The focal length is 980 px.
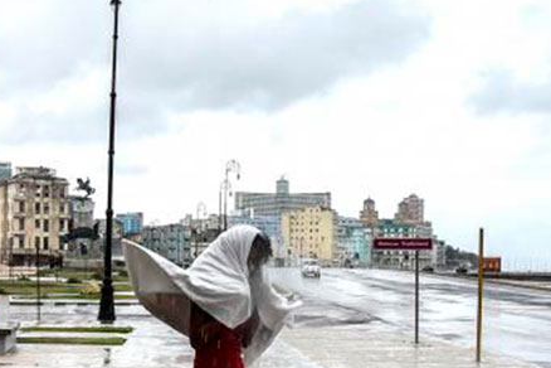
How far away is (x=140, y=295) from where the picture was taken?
493cm

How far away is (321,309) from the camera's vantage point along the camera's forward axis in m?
35.0

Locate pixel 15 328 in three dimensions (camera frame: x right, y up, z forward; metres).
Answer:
(-4.41, -2.47, 17.16)

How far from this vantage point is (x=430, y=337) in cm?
2313

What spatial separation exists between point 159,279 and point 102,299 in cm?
1973

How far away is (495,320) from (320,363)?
15.1 meters

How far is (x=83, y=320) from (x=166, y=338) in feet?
18.9

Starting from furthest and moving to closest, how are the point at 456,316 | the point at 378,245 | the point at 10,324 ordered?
the point at 456,316 > the point at 378,245 > the point at 10,324

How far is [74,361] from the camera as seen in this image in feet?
50.8

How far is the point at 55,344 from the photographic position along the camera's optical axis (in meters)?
18.2

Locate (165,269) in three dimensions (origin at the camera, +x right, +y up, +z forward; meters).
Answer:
(-0.53, -0.42, 4.85)

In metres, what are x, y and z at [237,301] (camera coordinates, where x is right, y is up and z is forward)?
(-0.19, -0.58, 4.88)

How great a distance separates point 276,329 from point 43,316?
22.7 metres

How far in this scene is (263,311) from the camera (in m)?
5.31

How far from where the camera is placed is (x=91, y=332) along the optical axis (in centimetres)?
2144

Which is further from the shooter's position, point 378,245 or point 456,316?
point 456,316

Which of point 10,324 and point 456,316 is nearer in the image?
point 10,324

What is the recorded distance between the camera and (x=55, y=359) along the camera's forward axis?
15.6 metres

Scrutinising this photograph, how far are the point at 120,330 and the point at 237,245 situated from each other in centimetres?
1727

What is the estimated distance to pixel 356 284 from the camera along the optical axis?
215 feet

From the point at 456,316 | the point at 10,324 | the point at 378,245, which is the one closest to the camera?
the point at 10,324

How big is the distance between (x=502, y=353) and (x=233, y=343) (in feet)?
49.7
